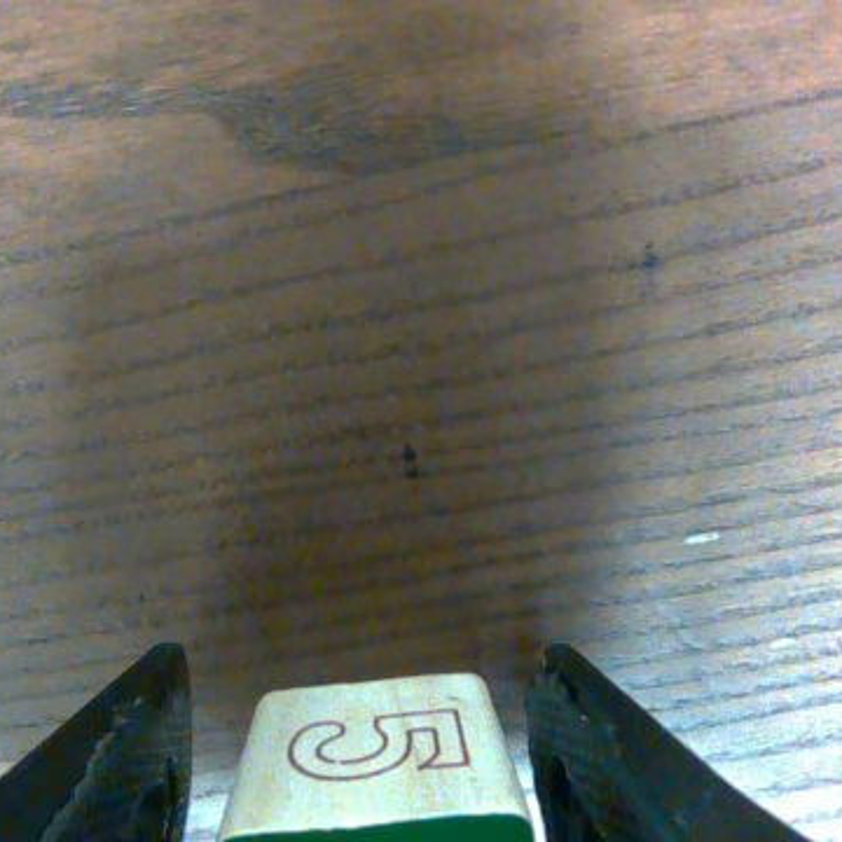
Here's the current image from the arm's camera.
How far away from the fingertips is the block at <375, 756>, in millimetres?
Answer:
approximately 16 mm
